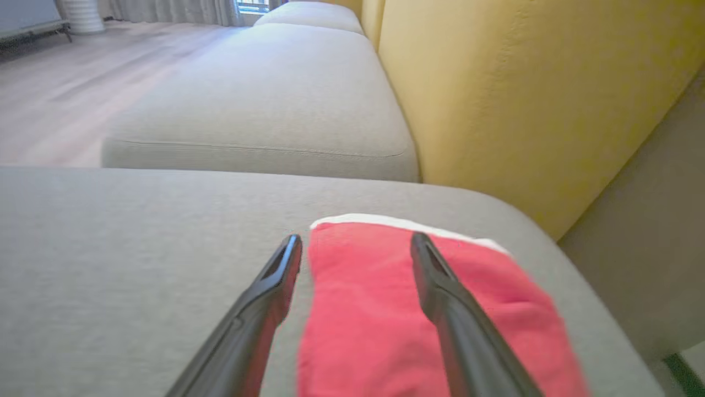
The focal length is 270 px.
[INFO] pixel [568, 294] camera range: 24.5 cm
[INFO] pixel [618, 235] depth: 44.9 cm
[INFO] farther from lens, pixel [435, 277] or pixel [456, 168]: pixel [456, 168]
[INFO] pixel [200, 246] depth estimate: 21.8 cm
